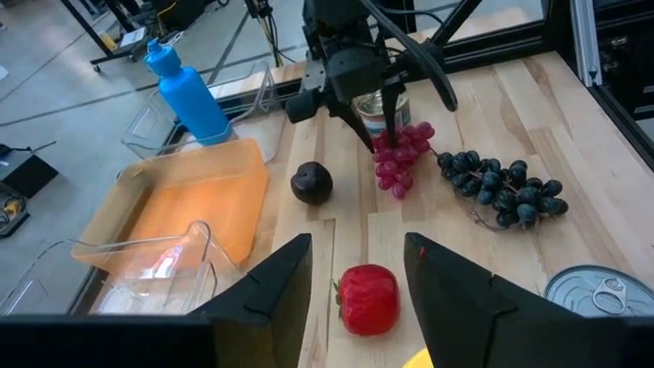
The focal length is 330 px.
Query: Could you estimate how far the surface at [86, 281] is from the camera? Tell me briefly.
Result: Maybe 477 mm.
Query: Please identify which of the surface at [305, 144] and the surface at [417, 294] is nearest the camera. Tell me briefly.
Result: The surface at [417, 294], it seems.
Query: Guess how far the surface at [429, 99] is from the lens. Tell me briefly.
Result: I'd estimate 553 mm.
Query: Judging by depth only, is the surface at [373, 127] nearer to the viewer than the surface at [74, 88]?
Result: yes
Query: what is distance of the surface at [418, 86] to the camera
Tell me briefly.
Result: Maybe 586 mm.
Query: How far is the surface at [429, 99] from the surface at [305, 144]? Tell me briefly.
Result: It's about 223 mm.
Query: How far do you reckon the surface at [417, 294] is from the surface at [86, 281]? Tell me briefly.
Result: About 551 mm.
